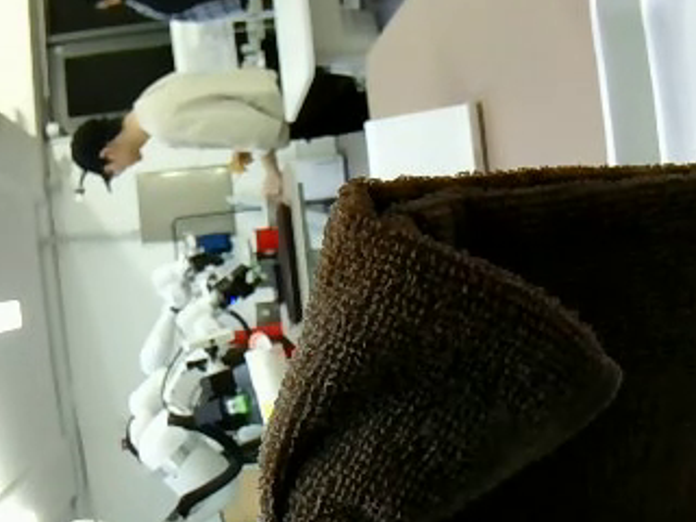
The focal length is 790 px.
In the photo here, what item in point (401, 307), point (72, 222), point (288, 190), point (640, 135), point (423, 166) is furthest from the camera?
point (72, 222)

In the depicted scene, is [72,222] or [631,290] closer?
[631,290]

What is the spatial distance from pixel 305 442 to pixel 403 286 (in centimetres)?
3.0

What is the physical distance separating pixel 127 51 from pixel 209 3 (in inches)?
65.80

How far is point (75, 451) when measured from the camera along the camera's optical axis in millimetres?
5277

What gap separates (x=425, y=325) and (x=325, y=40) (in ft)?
6.400

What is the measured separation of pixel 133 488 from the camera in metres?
5.301

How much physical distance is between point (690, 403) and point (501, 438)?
42 millimetres

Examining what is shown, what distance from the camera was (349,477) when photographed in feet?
0.395

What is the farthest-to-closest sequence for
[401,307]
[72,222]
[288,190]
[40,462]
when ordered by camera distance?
[72,222], [40,462], [288,190], [401,307]

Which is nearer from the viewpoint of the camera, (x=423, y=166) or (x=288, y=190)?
(x=423, y=166)

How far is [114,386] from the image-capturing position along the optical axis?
5326 millimetres

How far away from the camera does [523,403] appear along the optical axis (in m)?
0.117

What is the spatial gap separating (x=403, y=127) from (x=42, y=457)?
188.73 inches

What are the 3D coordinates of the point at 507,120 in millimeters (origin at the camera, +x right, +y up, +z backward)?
(132, 116, -639)

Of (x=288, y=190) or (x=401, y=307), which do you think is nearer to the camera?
(x=401, y=307)

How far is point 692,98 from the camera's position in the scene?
1.223 ft

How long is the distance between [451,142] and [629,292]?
0.591m

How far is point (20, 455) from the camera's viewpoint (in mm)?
4460

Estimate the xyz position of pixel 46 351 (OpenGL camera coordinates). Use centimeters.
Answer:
(-215.2, -62.5, -538.4)

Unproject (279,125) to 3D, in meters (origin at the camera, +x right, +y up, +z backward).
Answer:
(-0.215, 0.438, -2.522)

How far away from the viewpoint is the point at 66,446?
17.144ft

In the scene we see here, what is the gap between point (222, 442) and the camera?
3.714 feet
